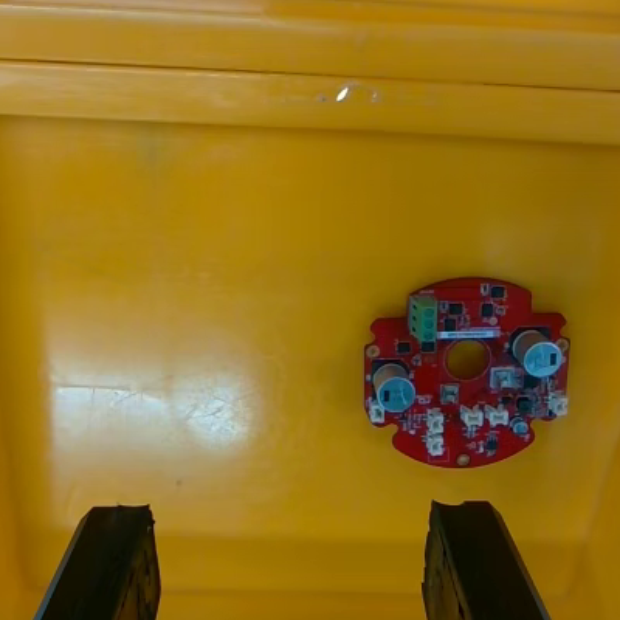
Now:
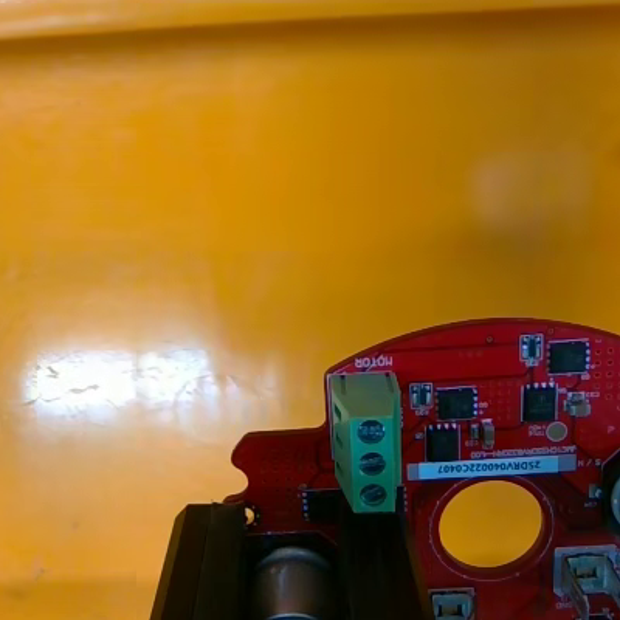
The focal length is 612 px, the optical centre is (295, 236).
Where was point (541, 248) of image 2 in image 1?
[571, 294]
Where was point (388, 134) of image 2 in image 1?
[475, 202]
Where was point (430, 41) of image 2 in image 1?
[513, 142]
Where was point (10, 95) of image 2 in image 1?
[217, 147]
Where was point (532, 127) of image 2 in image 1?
[574, 207]
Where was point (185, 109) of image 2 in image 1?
[338, 170]
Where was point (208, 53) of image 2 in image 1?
[362, 134]
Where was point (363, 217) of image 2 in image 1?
[448, 259]
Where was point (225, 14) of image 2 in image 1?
[431, 129]
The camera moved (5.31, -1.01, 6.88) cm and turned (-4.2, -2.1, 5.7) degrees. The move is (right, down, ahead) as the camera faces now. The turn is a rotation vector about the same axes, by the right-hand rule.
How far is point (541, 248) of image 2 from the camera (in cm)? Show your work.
In image 1: (571, 294)
Lens distortion: small
Corrected for the turn = (571, 294) rotated by (4.2, 2.1, -5.7) degrees = (600, 220)
Shift in x = 600 - 541 = 59 px
Pixels from centre = 600 - 295 = 305 px
Depth = (focal length · move right - pixels from centre · move ahead) / shift = (612 · 5.31 - 305 · 6.88) / 59 = (3249.72 - 2098.4) / 59 = 1151.32 / 59 = 19.5 cm
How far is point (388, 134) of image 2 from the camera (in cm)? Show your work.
In image 1: (475, 202)
Lens distortion: small
Corrected for the turn = (475, 202) rotated by (4.2, 2.1, -5.7) degrees = (495, 137)
Shift in x = 495 - 388 = 107 px
Pixels from centre = 495 - 295 = 200 px
Depth = (focal length · move right - pixels from centre · move ahead) / shift = (612 · 5.31 - 200 · 6.88) / 107 = (3249.72 - 1376) / 107 = 1873.72 / 107 = 17.5 cm
